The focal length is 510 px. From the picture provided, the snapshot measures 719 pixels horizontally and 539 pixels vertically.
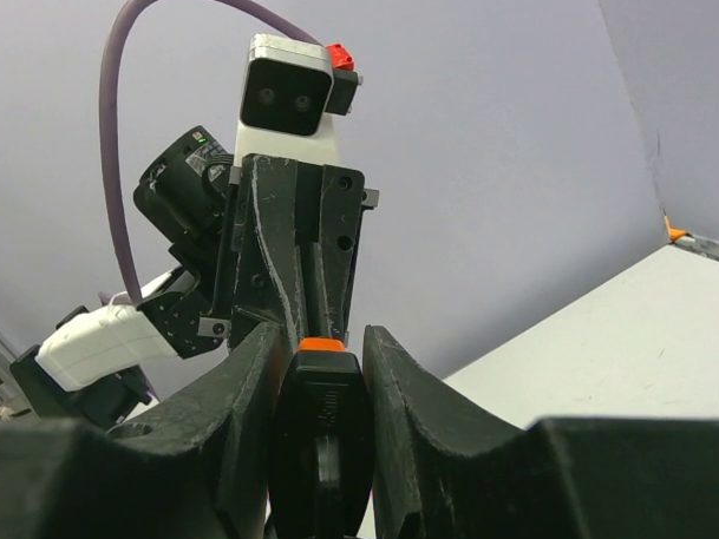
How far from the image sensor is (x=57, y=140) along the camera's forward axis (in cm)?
65.6

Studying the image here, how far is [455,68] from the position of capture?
0.766 metres

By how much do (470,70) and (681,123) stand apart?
32.6 centimetres

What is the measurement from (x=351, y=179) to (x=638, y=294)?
73.6 cm

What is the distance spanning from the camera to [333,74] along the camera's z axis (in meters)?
0.247

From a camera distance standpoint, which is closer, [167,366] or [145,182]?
[145,182]

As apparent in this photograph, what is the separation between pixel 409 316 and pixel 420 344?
0.197ft

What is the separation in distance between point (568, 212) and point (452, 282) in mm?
232

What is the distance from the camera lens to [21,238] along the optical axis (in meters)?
0.680

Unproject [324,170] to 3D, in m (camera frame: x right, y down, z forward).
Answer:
(-0.017, -0.048, 0.249)

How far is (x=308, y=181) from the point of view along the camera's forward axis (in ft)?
0.814

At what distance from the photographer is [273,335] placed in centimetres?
13.1

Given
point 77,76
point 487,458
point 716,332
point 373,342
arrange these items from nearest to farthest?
1. point 487,458
2. point 373,342
3. point 77,76
4. point 716,332

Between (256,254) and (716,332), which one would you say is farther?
(716,332)

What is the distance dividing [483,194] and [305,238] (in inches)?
25.54

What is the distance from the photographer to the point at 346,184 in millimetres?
253

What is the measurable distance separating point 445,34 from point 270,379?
2.448ft

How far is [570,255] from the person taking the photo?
0.916 meters

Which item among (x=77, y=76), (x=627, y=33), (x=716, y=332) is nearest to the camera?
(x=77, y=76)

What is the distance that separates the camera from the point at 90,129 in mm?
663

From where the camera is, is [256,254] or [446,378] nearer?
[256,254]

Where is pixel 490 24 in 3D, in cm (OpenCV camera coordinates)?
(19.1, -36.0, 76.0)

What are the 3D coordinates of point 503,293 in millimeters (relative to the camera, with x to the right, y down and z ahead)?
(249, 41, 904)
